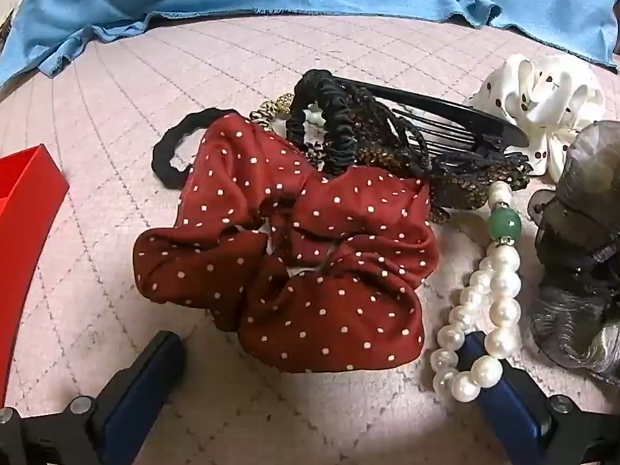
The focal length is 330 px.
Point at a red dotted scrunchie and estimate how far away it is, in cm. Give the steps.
Location: (309, 264)
Edge pixels: (256, 356), (322, 175)
Size in pixels = √((322 − 256)² + (356 − 175)²) = 193 px
Physical size ≈ 5.8 cm
Depth = focal length × physical size / size in pixels = 330 × 5.8 / 193 = 9.9 cm
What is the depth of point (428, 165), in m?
0.115
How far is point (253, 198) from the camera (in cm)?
9.5
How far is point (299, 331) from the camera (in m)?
0.085
